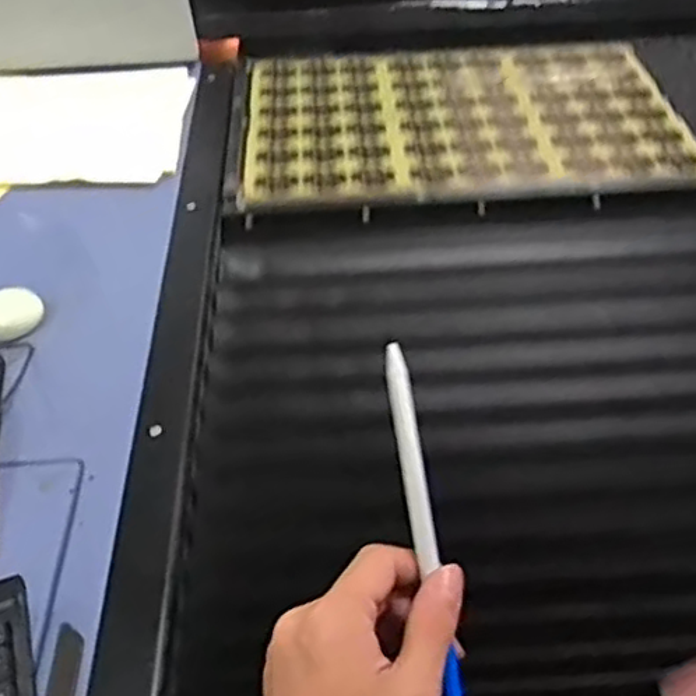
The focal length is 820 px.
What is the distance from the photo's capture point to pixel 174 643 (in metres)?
0.465

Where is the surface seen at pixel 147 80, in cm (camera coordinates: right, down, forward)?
(-23.7, -31.7, 95.8)

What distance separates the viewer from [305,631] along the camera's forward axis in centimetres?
34.5

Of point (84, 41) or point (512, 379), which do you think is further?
point (84, 41)

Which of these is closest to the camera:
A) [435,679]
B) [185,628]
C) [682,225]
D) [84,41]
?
[435,679]

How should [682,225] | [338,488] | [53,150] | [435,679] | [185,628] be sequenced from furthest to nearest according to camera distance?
1. [53,150]
2. [682,225]
3. [338,488]
4. [185,628]
5. [435,679]

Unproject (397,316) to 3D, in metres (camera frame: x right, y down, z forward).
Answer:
(0.040, -0.026, 0.651)

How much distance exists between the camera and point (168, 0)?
94.1cm

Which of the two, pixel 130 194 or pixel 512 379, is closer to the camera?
pixel 512 379

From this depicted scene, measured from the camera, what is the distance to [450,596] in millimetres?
367

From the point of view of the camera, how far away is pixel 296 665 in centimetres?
34.1

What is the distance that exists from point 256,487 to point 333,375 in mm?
109

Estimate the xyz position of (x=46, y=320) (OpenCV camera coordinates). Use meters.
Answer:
(-0.247, -0.023, 0.675)

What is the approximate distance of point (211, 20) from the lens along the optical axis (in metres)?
0.960

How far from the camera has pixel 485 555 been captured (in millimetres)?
492

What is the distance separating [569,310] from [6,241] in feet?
1.645

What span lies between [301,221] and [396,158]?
129 mm

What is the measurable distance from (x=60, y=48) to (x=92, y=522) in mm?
665

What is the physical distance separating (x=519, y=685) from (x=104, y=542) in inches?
10.02

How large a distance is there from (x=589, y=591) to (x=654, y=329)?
0.832 feet

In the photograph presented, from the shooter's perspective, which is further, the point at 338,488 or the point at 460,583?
the point at 338,488

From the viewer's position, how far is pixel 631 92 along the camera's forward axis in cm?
90.1

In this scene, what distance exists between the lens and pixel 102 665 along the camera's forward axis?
17.72 inches
